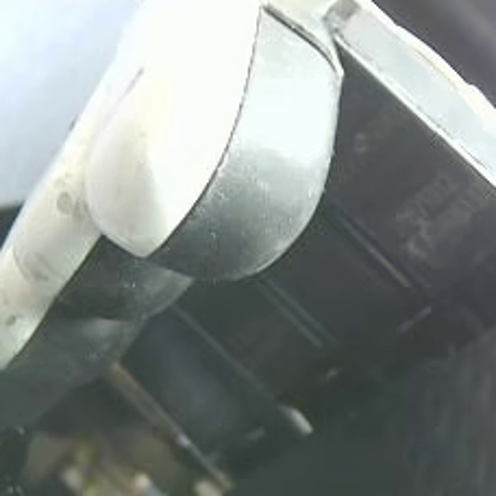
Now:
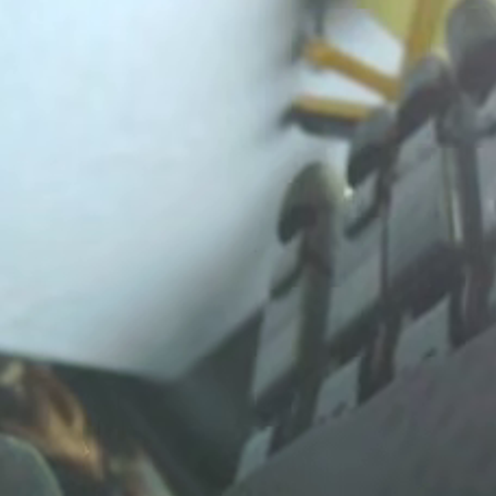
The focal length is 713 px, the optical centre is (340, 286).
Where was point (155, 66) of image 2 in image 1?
out of view
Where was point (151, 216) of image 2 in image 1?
[58, 43]
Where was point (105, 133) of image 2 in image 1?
out of view
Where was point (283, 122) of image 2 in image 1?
out of view
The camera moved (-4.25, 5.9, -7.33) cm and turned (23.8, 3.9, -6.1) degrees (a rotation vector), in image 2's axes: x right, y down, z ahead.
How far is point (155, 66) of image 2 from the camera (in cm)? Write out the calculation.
In image 1: out of view, so can't triangulate
Depth ≈ 35.0 cm
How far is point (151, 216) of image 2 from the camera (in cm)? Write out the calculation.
In image 1: (58, 43)
Lens distortion: small
Corrected for the turn = (58, 43) rotated by (-23.8, -3.9, 6.1) degrees = (30, 315)
Shift in x = 30 − 151 = -121 px
Pixels from centre = 30 − 340 = -310 px
Depth = (focal length × move right − pixels from centre × move ahead) ÷ shift = (713 × (-4.25) − (-310) × (-7.33)) ÷ (-121) = (-3030.25 − 2272.3) ÷ (-121) = -5302.55 ÷ (-121) = 43.8 cm
